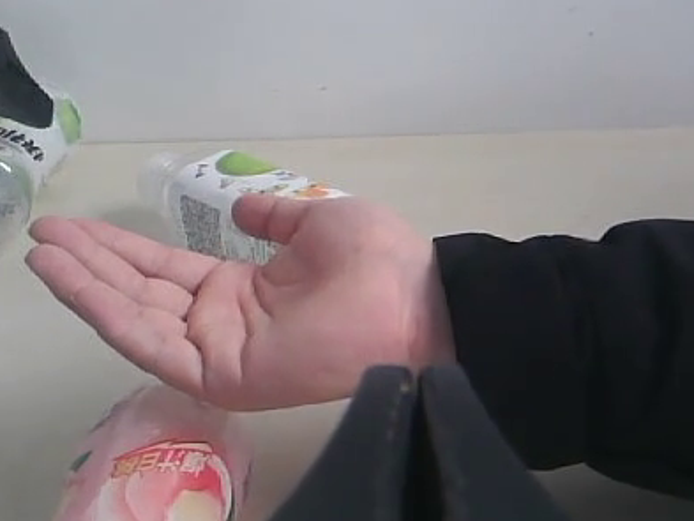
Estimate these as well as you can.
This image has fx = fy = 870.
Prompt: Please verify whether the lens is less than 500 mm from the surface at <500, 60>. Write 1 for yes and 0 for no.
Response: 0

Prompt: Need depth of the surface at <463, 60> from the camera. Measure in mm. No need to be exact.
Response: 656 mm.

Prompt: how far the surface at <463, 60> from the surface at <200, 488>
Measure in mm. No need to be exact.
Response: 425 mm.

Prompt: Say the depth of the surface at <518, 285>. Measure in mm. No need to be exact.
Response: 289 mm.

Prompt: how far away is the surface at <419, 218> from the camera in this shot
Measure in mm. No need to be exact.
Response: 588 mm.

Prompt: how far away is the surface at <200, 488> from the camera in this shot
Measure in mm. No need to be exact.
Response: 333 mm.

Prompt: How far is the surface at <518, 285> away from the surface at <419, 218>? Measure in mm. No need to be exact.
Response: 302 mm.

